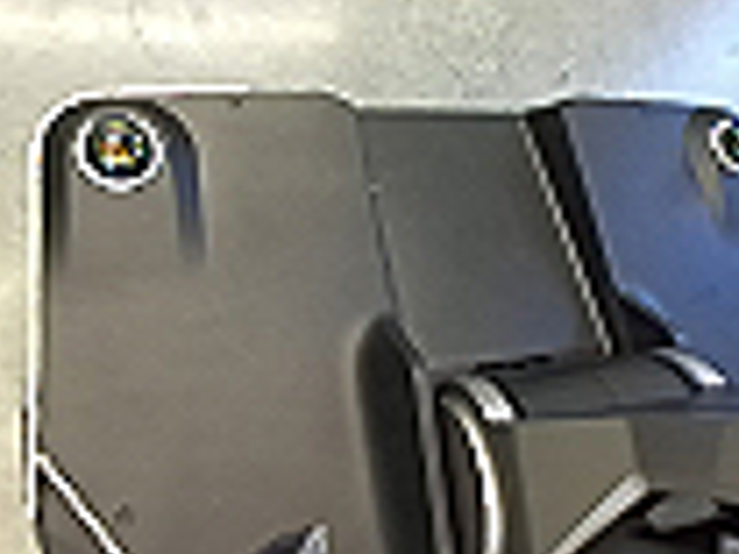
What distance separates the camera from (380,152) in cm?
55.4

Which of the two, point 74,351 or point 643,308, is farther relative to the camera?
point 643,308

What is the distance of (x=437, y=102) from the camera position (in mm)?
877

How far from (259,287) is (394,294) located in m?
0.109

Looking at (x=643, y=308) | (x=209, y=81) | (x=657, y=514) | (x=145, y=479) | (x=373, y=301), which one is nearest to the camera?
(x=657, y=514)

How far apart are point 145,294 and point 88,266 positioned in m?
0.039

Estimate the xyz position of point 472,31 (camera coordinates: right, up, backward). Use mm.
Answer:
(148, 352, -911)

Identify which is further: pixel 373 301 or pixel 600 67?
pixel 600 67

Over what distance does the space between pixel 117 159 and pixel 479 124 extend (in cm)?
32.1

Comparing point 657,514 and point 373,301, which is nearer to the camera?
point 657,514

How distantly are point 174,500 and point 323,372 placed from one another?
0.386 feet

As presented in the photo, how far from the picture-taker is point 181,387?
0.420 meters

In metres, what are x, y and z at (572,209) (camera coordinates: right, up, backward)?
(0.179, 0.060, -0.558)

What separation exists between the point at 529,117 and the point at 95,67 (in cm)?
50.2

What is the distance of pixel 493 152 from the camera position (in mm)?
588

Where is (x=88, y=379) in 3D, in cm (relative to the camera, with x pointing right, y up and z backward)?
(-17.2, -6.3, -41.1)

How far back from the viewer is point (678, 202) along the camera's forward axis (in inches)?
22.35

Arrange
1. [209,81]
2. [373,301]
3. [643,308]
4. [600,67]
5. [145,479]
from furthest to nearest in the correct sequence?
[600,67], [209,81], [643,308], [373,301], [145,479]

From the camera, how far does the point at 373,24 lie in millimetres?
871

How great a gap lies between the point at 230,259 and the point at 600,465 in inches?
10.79

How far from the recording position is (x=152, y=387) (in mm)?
417

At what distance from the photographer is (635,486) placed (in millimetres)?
272

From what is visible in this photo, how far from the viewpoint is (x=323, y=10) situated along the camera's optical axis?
0.856m
